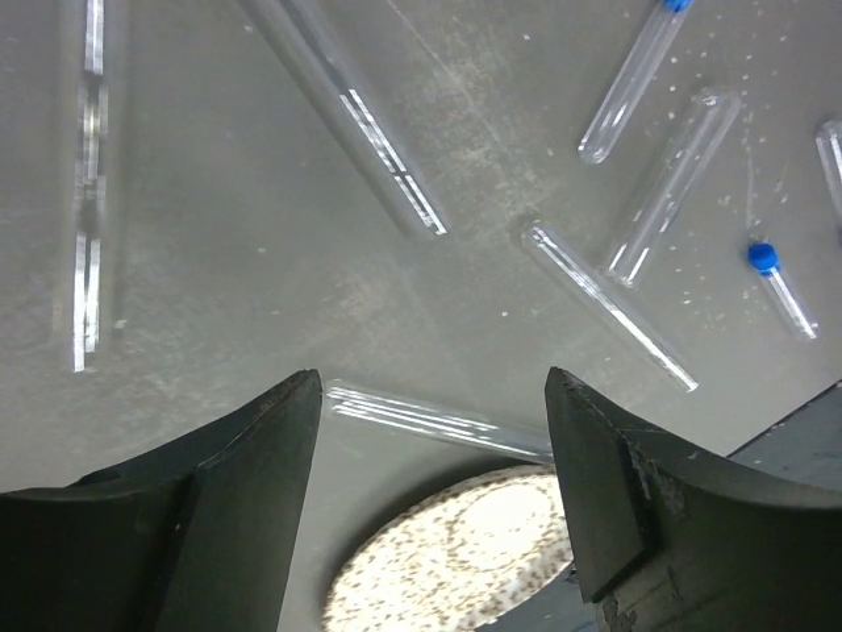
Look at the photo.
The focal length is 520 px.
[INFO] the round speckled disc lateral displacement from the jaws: Right 25 millimetres.
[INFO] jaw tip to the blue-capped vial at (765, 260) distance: 227 millimetres.
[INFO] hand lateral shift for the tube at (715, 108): Right 136 millimetres.
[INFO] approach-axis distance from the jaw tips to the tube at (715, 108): 155 millimetres.
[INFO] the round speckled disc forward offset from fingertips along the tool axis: 8 millimetres.
